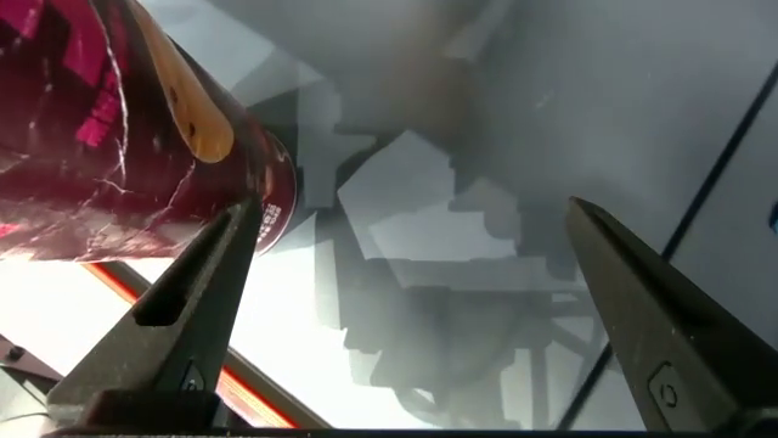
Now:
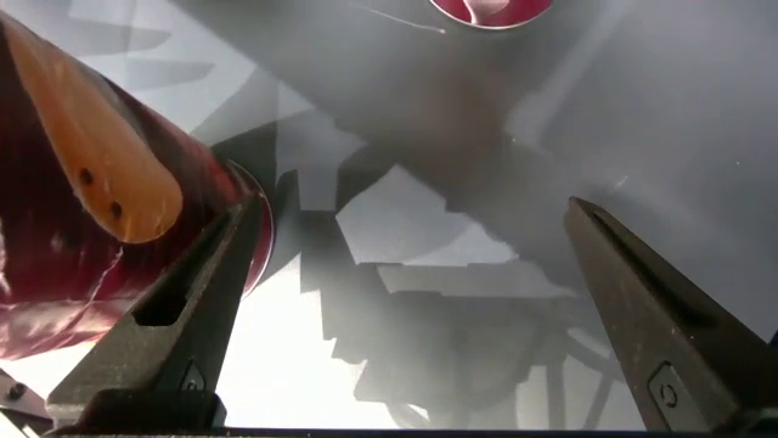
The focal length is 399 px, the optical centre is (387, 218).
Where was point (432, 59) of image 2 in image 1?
[433, 32]
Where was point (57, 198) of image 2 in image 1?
[157, 106]
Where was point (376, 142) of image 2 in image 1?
[386, 107]
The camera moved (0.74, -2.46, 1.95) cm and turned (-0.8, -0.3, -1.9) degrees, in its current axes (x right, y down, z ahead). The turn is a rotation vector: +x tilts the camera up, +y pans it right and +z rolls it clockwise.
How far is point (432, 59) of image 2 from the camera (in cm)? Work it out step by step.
Same point in image 1: (433, 32)
Lens distortion: small
With the camera's turn undone = (433, 32) rotated by (0.8, 0.3, 1.9) degrees = (442, 27)
Disparity in y = 27 - 59 = -32 px
Pixels from centre = 27 - 218 = -191 px
Depth = (focal length · move down - pixels from centre · move ahead) / disparity = (399 · (-2.46) - (-191) · 1.95) / (-32) = (-981.54 - (-372.45)) / (-32) = -609.09 / (-32) = 19.0 cm
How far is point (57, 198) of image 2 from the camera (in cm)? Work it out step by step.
Same point in image 1: (157, 106)
Lens distortion: small
With the camera's turn undone = (157, 106) rotated by (0.8, 0.3, 1.9) degrees = (163, 93)
Disparity in x = 163 - 57 = 106 px
Pixels from centre = 163 - 387 = -224 px
Depth = (focal length · move right - pixels from centre · move ahead) / disparity = (399 · 0.74 - (-224) · 1.95) / 106 = (295.26 - (-436.8)) / 106 = 732.06 / 106 = 6.9 cm
